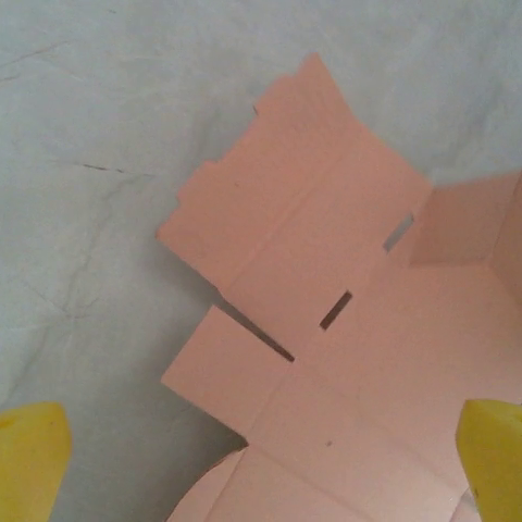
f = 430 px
> Which way is the cardboard near (404, 290) from the fingertips, left or right, and how far? A rough figure will do. Don't use digits.
right: seven centimetres
> After going 30 centimetres forward, am I still short of the cardboard near (404, 290)? Reply YES or NO.
NO
